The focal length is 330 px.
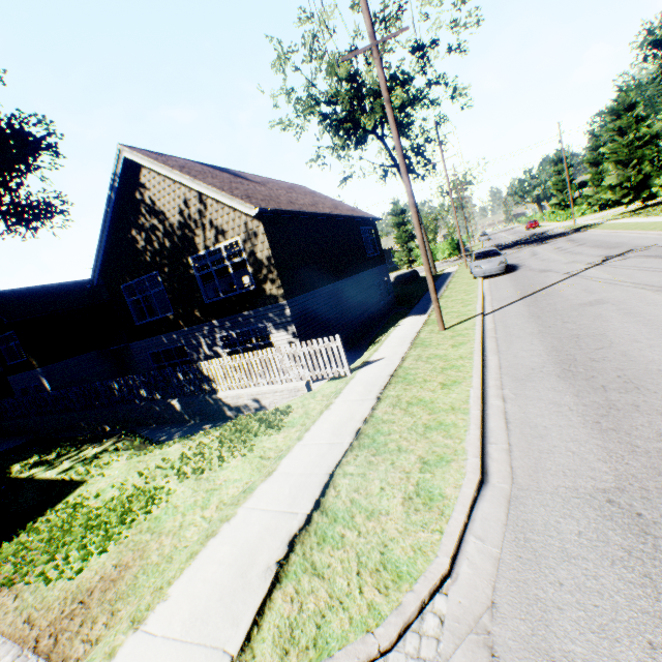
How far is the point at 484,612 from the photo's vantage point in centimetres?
275

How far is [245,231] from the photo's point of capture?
1265cm

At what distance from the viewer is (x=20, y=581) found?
16.2ft

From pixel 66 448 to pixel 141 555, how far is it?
8.35 meters

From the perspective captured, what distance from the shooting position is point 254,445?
23.3ft

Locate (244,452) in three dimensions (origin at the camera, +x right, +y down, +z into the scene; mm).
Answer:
(-1808, 2544, 6930)

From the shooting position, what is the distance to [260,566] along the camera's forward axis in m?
3.79

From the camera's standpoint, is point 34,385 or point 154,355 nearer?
point 154,355

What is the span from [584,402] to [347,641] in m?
4.78

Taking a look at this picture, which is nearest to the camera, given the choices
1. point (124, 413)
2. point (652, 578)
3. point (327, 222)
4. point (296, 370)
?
point (652, 578)

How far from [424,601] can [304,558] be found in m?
1.38

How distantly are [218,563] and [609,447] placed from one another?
505cm

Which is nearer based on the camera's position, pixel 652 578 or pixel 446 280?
pixel 652 578

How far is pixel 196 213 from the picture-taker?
13359 mm

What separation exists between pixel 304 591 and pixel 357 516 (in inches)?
40.2

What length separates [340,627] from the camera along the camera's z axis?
288 cm

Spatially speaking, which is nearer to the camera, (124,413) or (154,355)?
(124,413)

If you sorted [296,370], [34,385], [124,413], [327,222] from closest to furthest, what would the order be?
[296,370] → [124,413] → [327,222] → [34,385]

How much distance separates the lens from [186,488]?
617 cm

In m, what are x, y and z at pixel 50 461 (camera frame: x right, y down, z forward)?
(-8.64, 4.03, 10.19)

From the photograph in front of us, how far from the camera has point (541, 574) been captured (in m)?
2.91

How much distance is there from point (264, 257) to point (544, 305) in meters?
9.98

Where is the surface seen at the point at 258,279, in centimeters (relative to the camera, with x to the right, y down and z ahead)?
(-287, -202, 1304)
